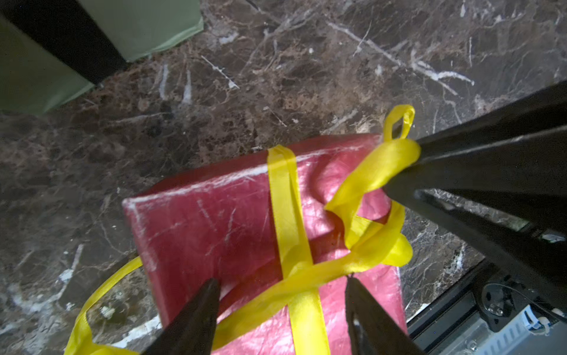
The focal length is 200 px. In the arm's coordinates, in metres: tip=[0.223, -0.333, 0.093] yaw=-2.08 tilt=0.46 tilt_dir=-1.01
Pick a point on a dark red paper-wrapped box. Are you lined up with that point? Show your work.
Dark red paper-wrapped box: pixel (201, 219)
Where the gripper would land: (281, 289)
Gap right in the image ≈ -0.035 m
Gap up in the image ≈ 0.033 m
Image right, in the arm's axes = (cos(yaw), sin(yaw)) = (cos(-2.08), sin(-2.08)) = (-0.487, -0.873)
Image up, in the arm's axes = (-sin(yaw), cos(yaw)) = (0.873, -0.487)
Move = gap right × image right + gap up × image up = -0.035 × (-0.487, -0.873) + 0.033 × (0.873, -0.487) = (0.046, 0.014) m
Goal = tip + move = (0.223, -0.333) + (0.046, 0.014) = (0.269, -0.319) m
Distance to move = √(0.046² + 0.014²) = 0.048 m
Lined up (within 0.02 m)? 0.048 ≥ 0.02, so no
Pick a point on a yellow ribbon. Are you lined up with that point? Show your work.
Yellow ribbon: pixel (376, 243)
Where the gripper would land: (281, 289)
Gap right in the image ≈ 0.046 m
Gap up in the image ≈ 0.020 m
Image right, in the arm's axes = (cos(yaw), sin(yaw)) = (cos(-2.08), sin(-2.08)) = (-0.487, -0.873)
Image up, in the arm's axes = (-sin(yaw), cos(yaw)) = (0.873, -0.487)
Move = gap right × image right + gap up × image up = 0.046 × (-0.487, -0.873) + 0.020 × (0.873, -0.487) = (-0.005, -0.050) m
Goal = tip + move = (0.223, -0.333) + (-0.005, -0.050) = (0.218, -0.383) m
Distance to move = √((-0.005)² + (-0.050)²) = 0.050 m
Lined up (within 0.02 m)? 0.050 ≥ 0.02, so no
